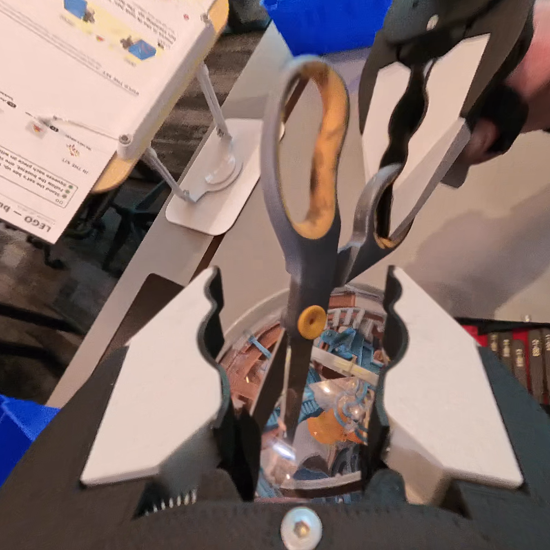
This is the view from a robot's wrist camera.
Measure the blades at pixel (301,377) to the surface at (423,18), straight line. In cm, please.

About 20.3 centimeters

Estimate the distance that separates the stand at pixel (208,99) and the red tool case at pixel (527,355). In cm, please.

About 55.4 centimeters

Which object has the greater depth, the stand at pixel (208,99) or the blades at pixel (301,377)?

The stand

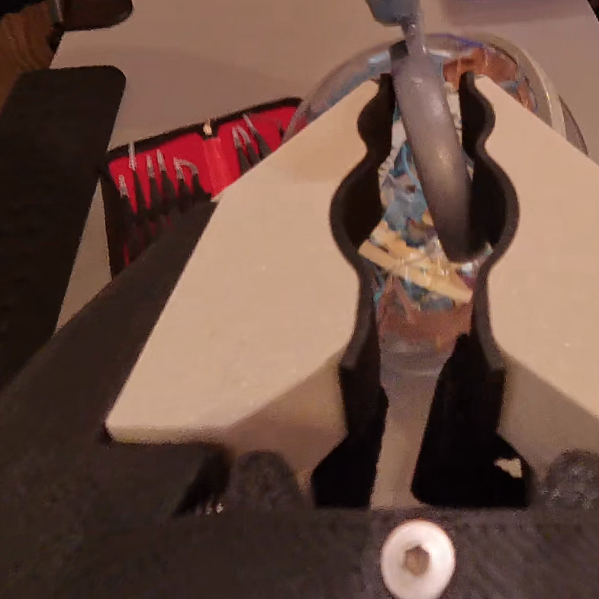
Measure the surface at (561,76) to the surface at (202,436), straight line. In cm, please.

About 58.6 centimeters

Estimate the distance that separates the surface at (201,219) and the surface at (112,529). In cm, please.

About 4.2 centimeters

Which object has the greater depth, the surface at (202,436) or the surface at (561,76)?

The surface at (561,76)

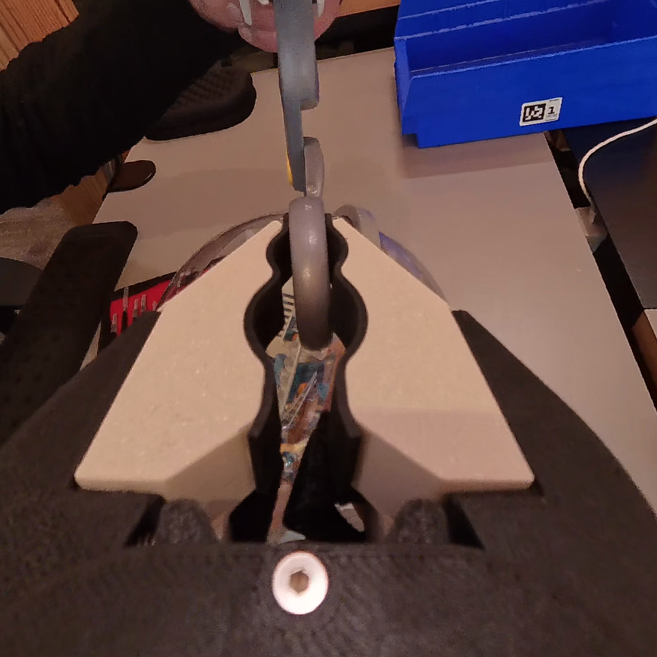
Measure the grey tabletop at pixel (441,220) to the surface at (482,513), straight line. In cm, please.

About 45.4 centimeters

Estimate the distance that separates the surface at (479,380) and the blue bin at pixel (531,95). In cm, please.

About 51.4 centimeters

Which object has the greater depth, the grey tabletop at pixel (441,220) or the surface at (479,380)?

The grey tabletop at pixel (441,220)

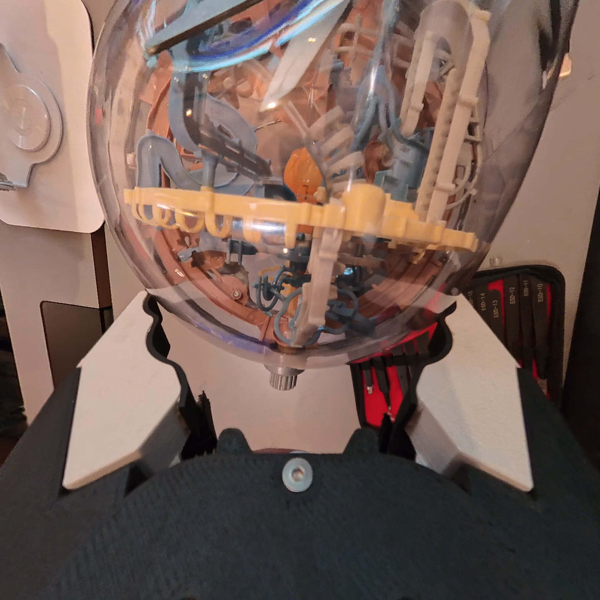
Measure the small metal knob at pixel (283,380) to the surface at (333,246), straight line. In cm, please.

About 6.9 centimeters

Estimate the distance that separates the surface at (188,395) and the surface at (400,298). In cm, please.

About 7.2 centimeters

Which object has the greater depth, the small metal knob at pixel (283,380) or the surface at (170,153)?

The small metal knob at pixel (283,380)

